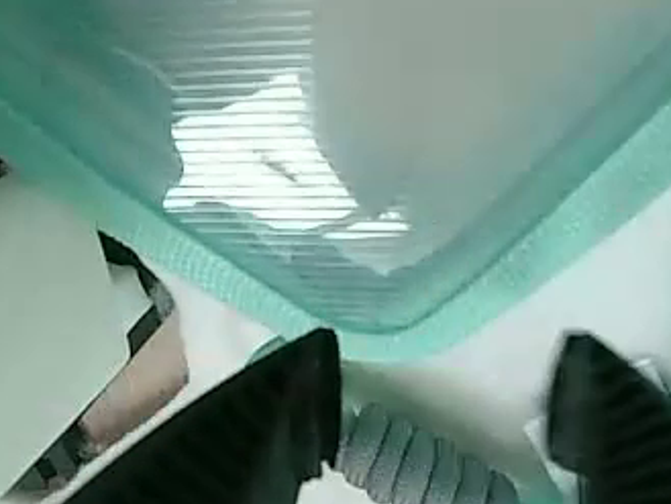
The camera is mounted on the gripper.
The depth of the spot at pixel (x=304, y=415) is 12.4 cm.
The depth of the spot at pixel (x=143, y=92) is 18.3 cm.
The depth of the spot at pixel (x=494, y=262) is 16.8 cm.
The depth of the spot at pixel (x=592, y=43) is 14.6 cm.
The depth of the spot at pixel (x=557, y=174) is 15.9 cm.
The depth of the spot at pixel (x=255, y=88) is 17.5 cm.
